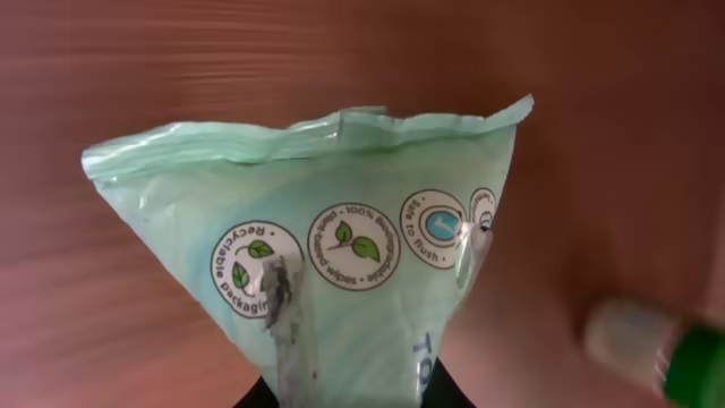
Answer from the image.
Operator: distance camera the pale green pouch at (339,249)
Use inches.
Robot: 2.8
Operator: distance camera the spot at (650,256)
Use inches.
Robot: 14.5
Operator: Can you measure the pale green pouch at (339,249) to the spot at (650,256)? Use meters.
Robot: 0.425
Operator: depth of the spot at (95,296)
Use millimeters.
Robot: 141
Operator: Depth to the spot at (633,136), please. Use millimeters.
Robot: 309
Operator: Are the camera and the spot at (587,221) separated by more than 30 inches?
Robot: No
